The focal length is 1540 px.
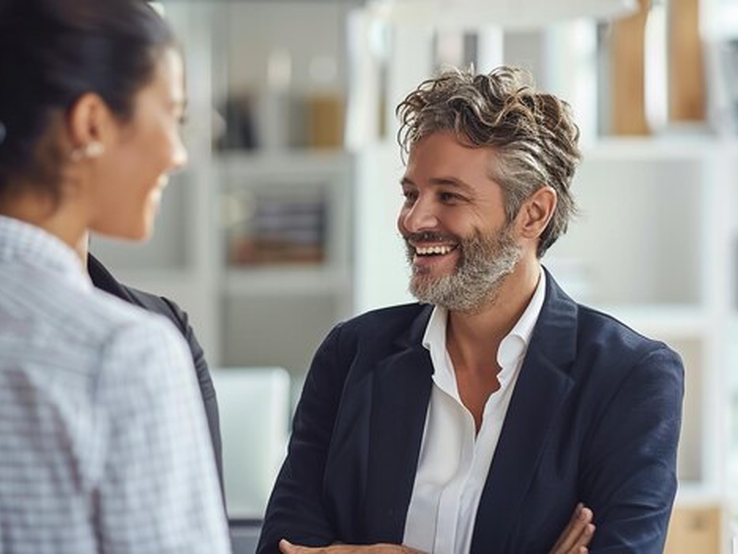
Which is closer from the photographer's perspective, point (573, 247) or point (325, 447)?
point (325, 447)

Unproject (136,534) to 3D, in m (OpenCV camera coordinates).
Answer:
(-0.19, 0.21, 1.24)

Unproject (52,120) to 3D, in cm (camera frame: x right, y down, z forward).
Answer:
(-26, -13, 130)

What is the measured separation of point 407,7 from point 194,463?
1.77m

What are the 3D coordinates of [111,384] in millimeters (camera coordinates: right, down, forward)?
(-206, 86, 1237)

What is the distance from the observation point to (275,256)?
19.8 feet

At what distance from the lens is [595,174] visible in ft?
14.1

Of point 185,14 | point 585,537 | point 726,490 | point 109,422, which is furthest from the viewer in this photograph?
point 185,14

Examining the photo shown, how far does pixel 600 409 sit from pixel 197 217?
4025 mm

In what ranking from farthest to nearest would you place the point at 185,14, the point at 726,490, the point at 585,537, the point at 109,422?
the point at 185,14 → the point at 726,490 → the point at 585,537 → the point at 109,422

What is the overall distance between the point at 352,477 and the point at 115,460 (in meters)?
0.94

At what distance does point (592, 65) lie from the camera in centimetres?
453

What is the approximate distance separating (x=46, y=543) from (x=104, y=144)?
0.33 meters

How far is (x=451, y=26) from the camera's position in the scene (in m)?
3.09

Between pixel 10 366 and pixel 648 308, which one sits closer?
pixel 10 366

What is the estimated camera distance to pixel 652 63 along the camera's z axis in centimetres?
428

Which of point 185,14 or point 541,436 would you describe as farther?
point 185,14

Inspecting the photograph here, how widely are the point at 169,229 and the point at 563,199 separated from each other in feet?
12.8

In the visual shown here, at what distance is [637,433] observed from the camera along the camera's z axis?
2028 millimetres

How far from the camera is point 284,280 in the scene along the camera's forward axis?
601 cm

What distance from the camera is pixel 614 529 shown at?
1.98 m

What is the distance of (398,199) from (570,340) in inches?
74.1

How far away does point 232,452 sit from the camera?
3513 millimetres
